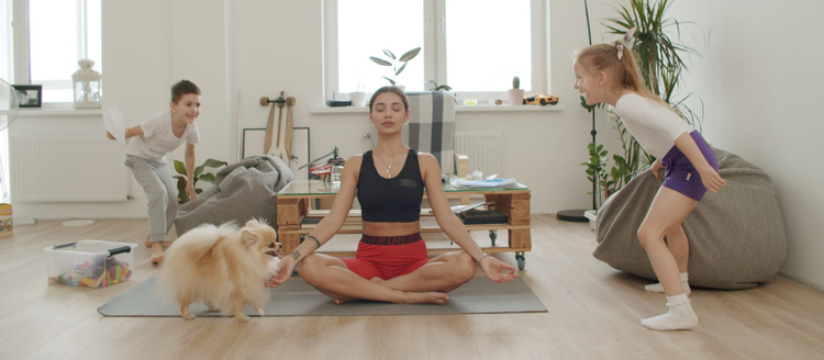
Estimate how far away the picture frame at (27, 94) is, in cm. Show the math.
Endpoints: (11, 86), (42, 86)
Real size ≈ 24.9 cm
Size in pixels = 42 - 11 = 31 px
Focal length ≈ 560 px
Depth = focal length * real size / size in pixels = 560 * 24.9 / 31 = 449.8 cm
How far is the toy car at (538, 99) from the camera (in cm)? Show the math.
Endpoints: (522, 100), (558, 100)
Real size ≈ 29.1 cm
Size in pixels = 558 - 522 = 36 px
Depth = focal length * real size / size in pixels = 560 * 29.1 / 36 = 452.7 cm
